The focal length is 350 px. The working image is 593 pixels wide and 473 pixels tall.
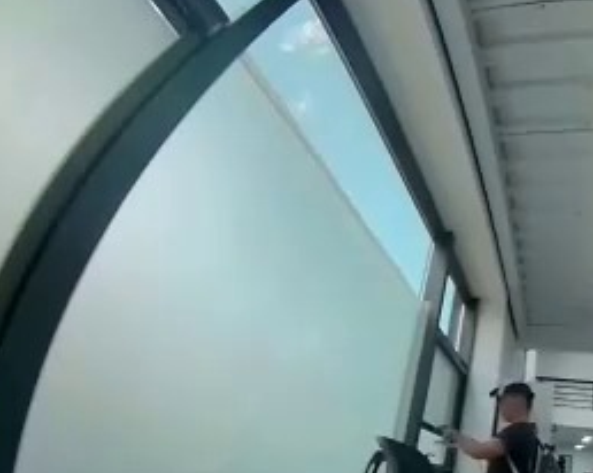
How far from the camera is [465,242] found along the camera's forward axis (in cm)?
222.4

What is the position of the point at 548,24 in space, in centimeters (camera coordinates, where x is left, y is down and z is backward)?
(-100.3, -103.5, -122.8)

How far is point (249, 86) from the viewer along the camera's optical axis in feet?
3.466

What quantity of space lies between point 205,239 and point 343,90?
3.070 ft

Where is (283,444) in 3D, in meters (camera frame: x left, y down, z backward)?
(0.075, 0.645, -0.997)

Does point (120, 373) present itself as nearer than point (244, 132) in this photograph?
Yes

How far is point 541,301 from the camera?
2871mm

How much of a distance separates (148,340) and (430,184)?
67.08 inches

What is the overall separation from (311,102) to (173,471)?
1227 mm

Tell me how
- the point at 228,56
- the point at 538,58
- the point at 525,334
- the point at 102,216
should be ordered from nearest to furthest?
the point at 102,216 → the point at 228,56 → the point at 538,58 → the point at 525,334

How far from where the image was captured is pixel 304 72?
1282mm

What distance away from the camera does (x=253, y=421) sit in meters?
0.930

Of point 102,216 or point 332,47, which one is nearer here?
point 102,216

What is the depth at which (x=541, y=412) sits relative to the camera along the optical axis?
5.944ft

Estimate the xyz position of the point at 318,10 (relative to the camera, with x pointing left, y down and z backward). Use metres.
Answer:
(-0.034, -0.882, -1.326)

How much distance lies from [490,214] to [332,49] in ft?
4.575

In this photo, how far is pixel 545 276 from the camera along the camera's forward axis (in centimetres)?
255.1

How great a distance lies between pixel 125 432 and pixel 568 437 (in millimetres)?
5426

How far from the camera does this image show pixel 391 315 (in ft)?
5.298

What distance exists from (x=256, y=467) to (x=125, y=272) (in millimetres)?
645

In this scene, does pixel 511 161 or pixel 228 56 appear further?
pixel 511 161

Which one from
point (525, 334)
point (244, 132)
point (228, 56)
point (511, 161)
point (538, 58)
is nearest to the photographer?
point (228, 56)

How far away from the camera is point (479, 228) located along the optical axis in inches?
81.22
